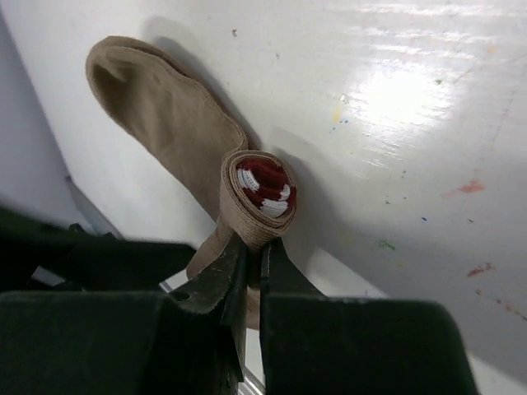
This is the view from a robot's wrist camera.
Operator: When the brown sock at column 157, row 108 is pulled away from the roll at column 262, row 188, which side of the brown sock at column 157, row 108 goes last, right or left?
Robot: right
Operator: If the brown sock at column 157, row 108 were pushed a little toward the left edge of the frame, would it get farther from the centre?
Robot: yes
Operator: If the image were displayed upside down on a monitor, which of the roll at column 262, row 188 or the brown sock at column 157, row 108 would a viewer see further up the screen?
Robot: the roll
